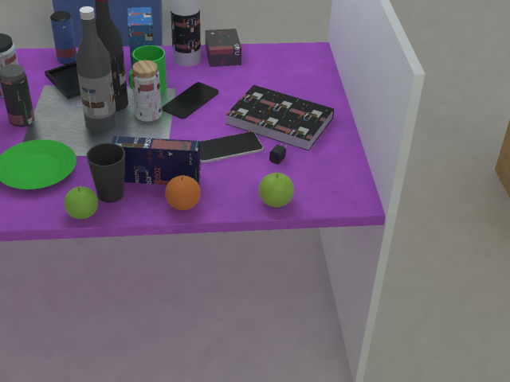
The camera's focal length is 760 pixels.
- the phone at pixel column 229, row 147 to the cup at pixel column 109, row 174 dist: 0.32 m.
- camera range to the cup at pixel column 109, row 174: 1.56 m.
- point column 128, row 150 z-depth: 1.61 m.
- the book at pixel column 280, row 117 depth: 1.82 m.
- the jar at pixel column 17, row 95 camera distance: 1.75 m.
- estimated 3D distance, the book at pixel column 280, row 117 to the jar at pixel column 17, row 95: 0.62 m.
